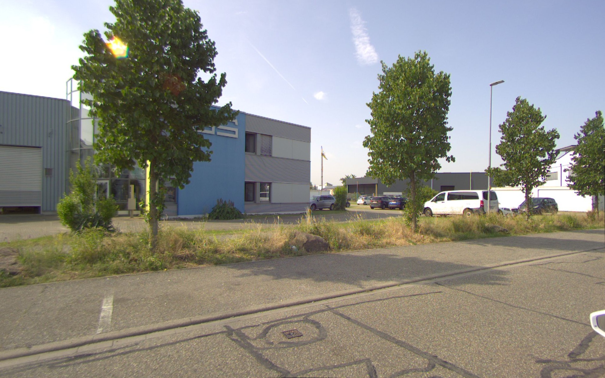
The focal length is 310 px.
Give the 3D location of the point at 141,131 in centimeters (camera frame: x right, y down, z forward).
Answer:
(-332, -117, 629)

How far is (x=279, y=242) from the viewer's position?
8.02 metres

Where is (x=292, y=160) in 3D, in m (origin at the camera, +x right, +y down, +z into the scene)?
(-0.97, -2.35, 24.64)

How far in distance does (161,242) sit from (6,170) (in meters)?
22.1

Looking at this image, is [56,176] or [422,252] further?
[56,176]

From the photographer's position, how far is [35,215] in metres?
18.9

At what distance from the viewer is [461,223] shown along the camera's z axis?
39.9 ft

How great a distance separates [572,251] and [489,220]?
4735 mm

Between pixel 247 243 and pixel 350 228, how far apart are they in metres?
3.78

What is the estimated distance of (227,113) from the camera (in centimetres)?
707

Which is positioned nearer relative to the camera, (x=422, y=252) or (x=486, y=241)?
(x=422, y=252)

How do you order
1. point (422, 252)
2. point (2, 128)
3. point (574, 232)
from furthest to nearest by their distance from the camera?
point (2, 128), point (574, 232), point (422, 252)

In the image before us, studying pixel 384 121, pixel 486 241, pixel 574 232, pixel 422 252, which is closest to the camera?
pixel 422 252

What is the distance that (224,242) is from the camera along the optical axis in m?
8.19

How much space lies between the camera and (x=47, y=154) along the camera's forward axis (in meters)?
21.5

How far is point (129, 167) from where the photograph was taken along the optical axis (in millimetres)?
6806

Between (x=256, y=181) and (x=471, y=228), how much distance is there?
46.8 ft

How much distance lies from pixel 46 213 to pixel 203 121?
65.5ft

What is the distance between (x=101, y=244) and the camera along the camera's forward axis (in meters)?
6.53

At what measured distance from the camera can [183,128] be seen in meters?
7.44

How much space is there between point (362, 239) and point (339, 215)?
12.3 metres

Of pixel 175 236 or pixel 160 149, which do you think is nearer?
pixel 160 149

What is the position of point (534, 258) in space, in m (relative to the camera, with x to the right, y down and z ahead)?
(5.77, 1.62, 7.80)
